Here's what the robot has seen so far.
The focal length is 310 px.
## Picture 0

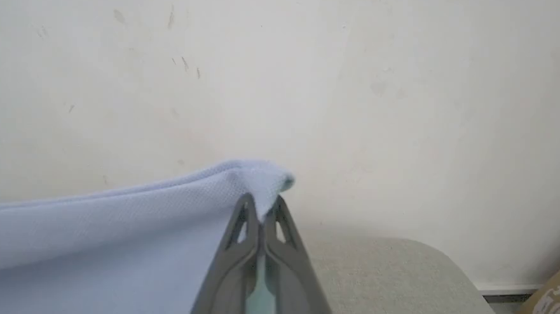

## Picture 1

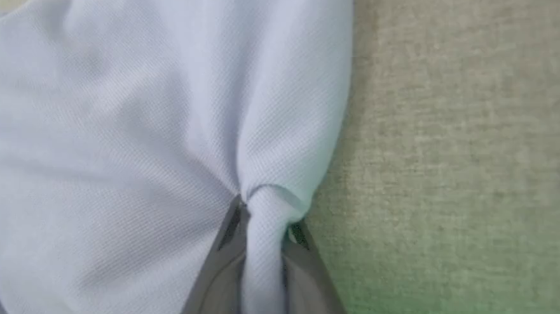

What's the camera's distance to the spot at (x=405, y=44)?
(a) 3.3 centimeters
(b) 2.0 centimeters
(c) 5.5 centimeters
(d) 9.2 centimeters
d

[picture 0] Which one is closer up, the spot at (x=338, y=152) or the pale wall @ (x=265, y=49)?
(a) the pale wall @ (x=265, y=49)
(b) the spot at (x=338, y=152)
a

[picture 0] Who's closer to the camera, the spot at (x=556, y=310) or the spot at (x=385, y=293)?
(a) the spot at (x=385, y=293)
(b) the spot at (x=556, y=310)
a

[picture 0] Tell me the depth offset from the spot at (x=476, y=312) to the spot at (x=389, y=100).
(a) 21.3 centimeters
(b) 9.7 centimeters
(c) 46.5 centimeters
b

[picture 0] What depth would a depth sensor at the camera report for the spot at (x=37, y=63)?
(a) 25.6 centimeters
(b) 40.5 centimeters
b

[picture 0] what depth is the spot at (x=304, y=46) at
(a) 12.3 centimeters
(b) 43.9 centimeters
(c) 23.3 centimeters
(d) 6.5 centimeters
b

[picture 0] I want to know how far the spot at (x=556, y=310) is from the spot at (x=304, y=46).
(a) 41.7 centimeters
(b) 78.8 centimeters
b

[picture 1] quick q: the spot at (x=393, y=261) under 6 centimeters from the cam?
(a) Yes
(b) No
b

